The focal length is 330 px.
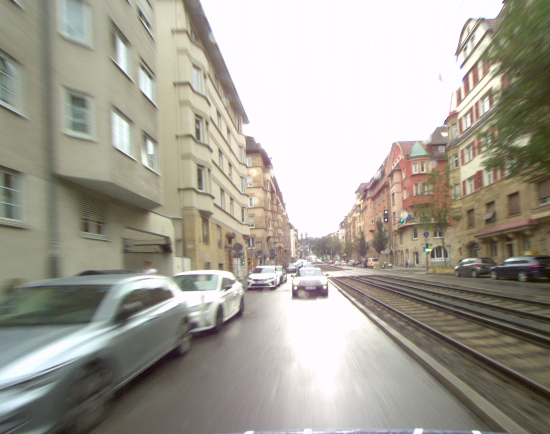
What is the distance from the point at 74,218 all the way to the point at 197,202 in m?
11.0

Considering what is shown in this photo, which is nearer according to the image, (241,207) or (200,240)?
(200,240)

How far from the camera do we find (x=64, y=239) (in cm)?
979

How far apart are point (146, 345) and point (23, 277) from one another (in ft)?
19.1

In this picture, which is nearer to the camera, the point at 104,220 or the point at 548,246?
the point at 104,220

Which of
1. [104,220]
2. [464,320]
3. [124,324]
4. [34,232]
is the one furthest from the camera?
[104,220]

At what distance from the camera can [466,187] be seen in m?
32.4

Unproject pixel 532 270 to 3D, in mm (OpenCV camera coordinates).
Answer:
(13771, 2793, 15971)

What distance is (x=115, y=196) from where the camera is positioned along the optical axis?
11.6 metres

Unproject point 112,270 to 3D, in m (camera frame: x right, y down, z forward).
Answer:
(-5.48, 1.89, 11.70)

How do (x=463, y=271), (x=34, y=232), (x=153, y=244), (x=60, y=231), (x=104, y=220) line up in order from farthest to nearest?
(x=463, y=271) > (x=153, y=244) > (x=104, y=220) > (x=60, y=231) > (x=34, y=232)

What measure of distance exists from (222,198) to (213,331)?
867 inches

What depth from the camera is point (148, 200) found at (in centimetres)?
1272

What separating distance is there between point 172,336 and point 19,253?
17.9 ft

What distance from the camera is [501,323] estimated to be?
7.22 meters

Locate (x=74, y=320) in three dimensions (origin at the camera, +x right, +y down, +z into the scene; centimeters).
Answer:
(-281, 150, 481)

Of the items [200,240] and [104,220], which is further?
[200,240]

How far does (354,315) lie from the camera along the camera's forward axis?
999 cm

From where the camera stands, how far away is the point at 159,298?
5289 millimetres

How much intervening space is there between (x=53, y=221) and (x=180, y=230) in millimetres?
10840

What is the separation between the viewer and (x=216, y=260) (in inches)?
937

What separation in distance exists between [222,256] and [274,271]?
5928 mm

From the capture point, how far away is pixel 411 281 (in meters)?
22.9
